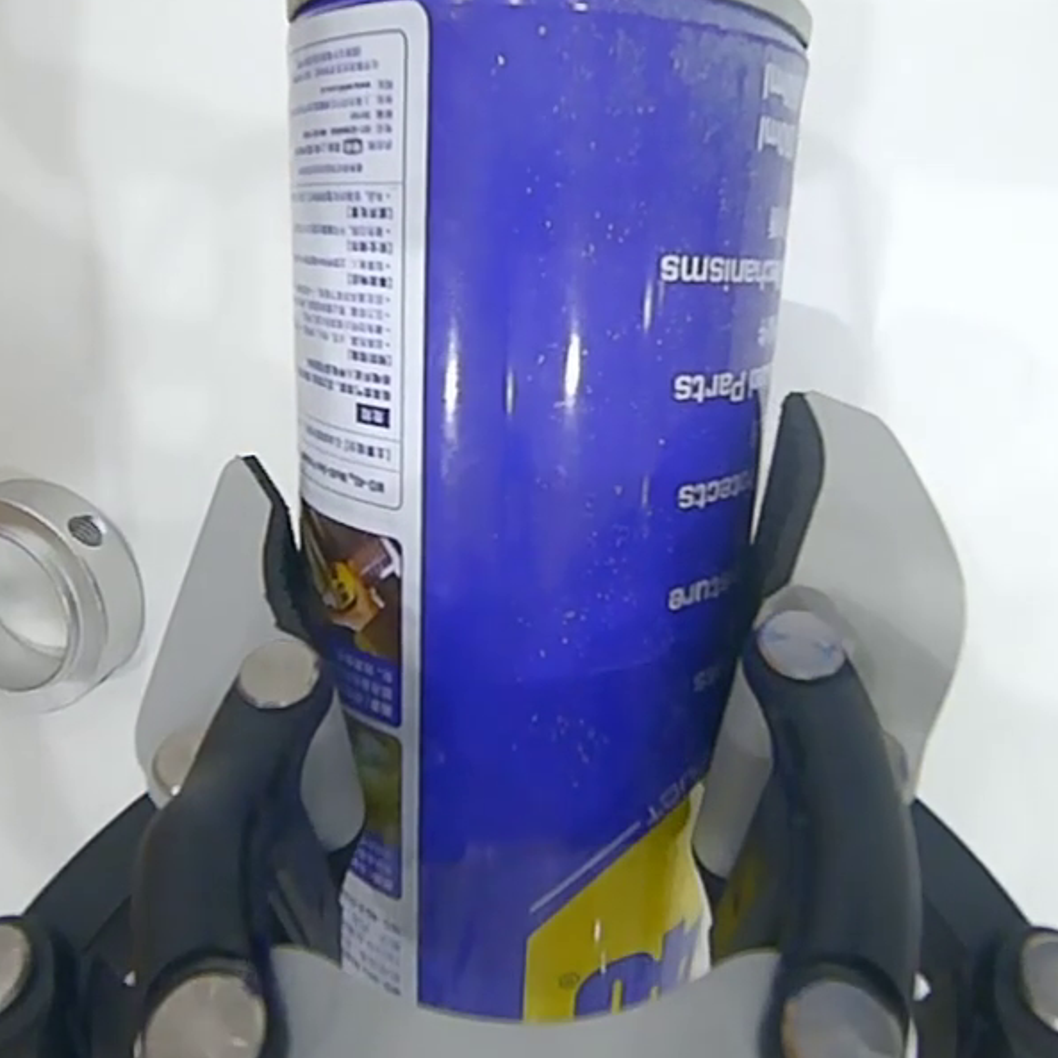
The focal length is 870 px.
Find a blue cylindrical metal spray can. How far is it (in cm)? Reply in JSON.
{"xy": [548, 279], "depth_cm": 7.8}
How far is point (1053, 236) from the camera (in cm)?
14.1
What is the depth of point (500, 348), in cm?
8.0
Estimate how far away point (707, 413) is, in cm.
8.7
